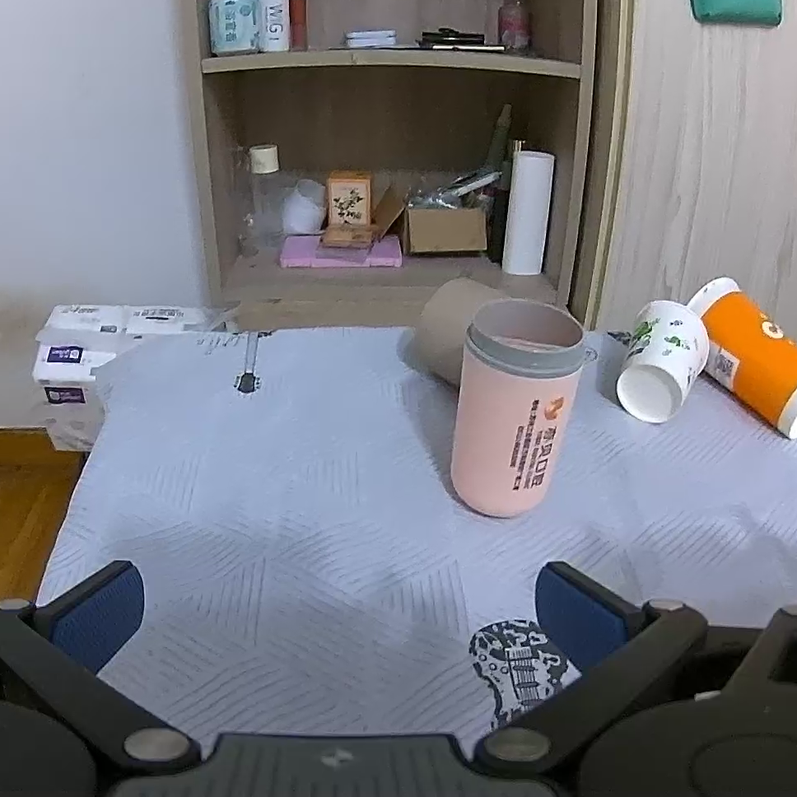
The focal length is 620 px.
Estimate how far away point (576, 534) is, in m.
0.332
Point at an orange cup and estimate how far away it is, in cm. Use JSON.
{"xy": [762, 365], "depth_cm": 39.9}
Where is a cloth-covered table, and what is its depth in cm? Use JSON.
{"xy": [293, 517], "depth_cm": 34.7}
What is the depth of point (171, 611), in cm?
29.1
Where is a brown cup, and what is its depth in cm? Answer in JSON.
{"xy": [445, 328], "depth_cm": 41.7}
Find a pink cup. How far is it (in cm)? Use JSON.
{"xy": [515, 410], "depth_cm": 29.1}
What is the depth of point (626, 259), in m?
0.690
